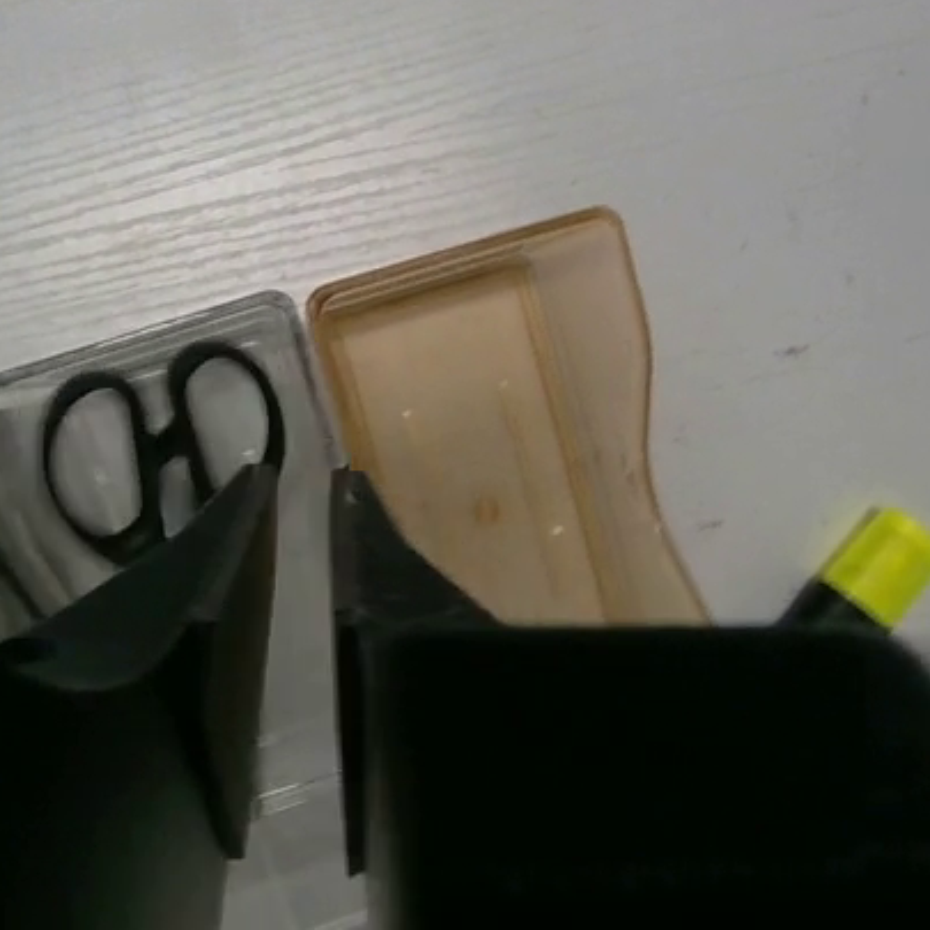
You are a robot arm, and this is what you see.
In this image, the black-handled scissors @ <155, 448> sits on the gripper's left.
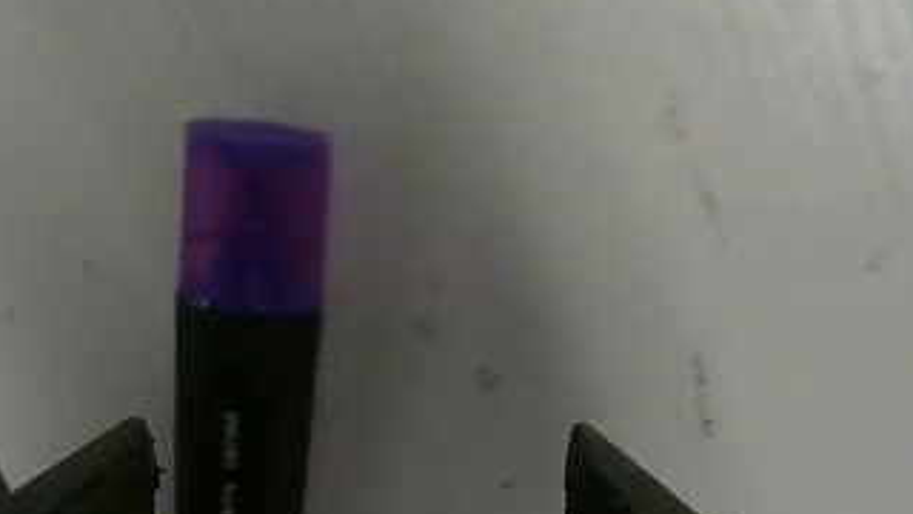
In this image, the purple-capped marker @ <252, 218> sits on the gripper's left.
